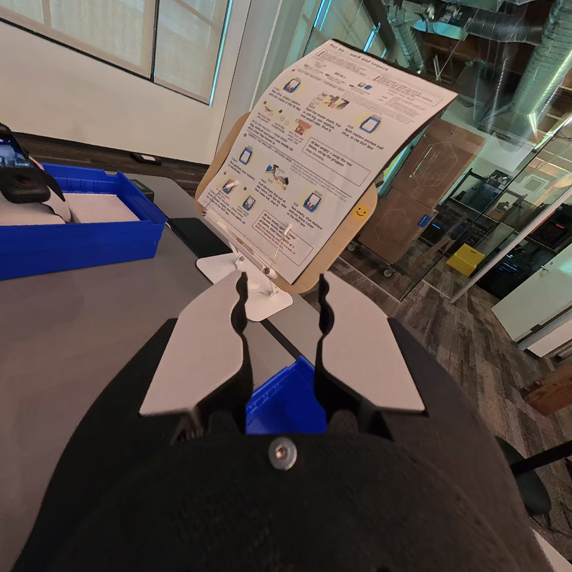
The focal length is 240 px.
Q: Please tell me the depth of the spot at pixel (411, 389) as seen from the camera. [centimetres]
A: 6.7
Q: For this image, determine the depth of the spot at pixel (330, 400). [centimetres]
A: 7.2
Q: Please tell me whether the spot at pixel (408, 220) or the spot at pixel (500, 200) is farther from the camera.
A: spot at pixel (500, 200)
Q: Of the spot at pixel (389, 417) and the spot at pixel (445, 299), which one is farther from the camera?
A: spot at pixel (445, 299)
Q: distance from camera to the spot at pixel (290, 313) in centimetres?
A: 59.3
Q: What's the spatial distance between the spot at pixel (408, 220) and the spot at pixel (500, 200) in centimetres?
A: 341.9
